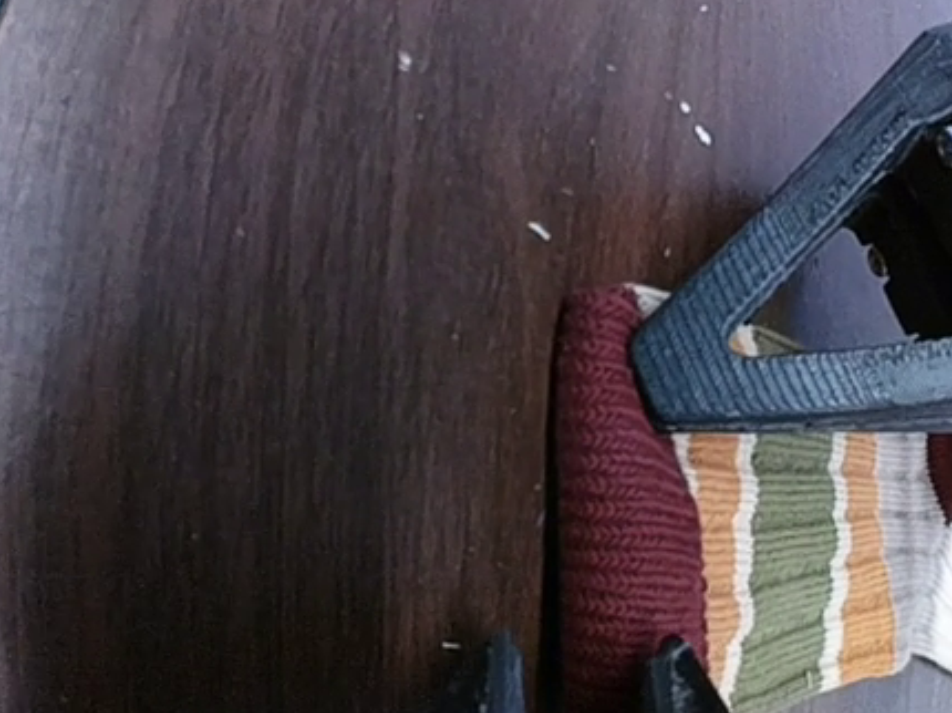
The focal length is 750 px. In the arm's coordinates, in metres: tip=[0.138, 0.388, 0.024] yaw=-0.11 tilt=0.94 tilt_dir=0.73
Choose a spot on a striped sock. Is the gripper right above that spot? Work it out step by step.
Striped sock: at (813, 559)
Going straight down, the gripper lands at: (561, 660)
Gap right in the picture ~ 0.075 m
Gap up in the picture ~ 0.004 m
Picture right, in the arm's axes = (cos(yaw), sin(yaw)) = (cos(-0.11), sin(-0.11)) = (0.994, -0.110)
Picture up, in the arm's axes = (-sin(yaw), cos(yaw)) = (0.110, 0.994)
Move = gap right * picture right + gap up * picture up = 0.075 * (0.994, -0.110) + 0.004 * (0.110, 0.994) = (0.075, -0.004) m
Target = tip + move = (0.138, 0.388) + (0.075, -0.004) = (0.213, 0.384) m
Distance to move = sqrt(0.075**2 + (-0.004)**2) = 0.075 m
Lined up (within 0.02 m)? 0.075 >= 0.02, so no
